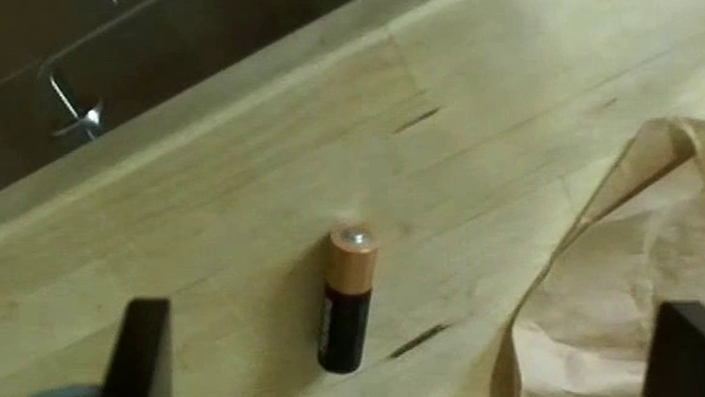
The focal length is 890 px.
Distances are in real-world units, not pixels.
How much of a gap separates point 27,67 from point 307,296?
10.35 inches

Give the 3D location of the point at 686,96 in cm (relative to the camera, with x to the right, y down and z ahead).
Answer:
(9.1, -2.8, 26.4)

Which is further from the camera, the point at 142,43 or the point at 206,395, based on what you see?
the point at 142,43

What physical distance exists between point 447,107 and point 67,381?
14.5 centimetres

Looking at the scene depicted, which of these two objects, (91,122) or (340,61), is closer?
(340,61)

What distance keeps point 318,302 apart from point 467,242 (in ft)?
0.160

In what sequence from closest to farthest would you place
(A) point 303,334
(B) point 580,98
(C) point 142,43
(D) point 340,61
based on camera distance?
(D) point 340,61 → (B) point 580,98 → (A) point 303,334 → (C) point 142,43

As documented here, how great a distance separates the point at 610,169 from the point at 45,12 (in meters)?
0.374

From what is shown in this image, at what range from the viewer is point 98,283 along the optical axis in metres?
0.256

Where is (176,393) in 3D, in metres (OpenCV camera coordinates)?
(-0.058, 0.064, 0.285)

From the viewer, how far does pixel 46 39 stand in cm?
48.2

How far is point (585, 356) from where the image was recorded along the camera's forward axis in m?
0.298

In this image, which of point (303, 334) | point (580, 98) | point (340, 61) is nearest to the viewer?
point (340, 61)

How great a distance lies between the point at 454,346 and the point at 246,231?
0.280ft

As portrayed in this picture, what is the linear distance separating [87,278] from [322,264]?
70 mm

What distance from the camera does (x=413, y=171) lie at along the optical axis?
258 millimetres

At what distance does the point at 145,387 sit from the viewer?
0.122m

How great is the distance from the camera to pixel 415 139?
0.829 feet

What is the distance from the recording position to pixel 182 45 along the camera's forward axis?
1.123 ft

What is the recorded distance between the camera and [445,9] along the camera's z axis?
0.235 metres

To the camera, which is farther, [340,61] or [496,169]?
[496,169]

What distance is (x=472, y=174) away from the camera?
26.3cm

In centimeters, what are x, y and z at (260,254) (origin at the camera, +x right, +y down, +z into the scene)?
(-2.8, 1.7, 26.3)
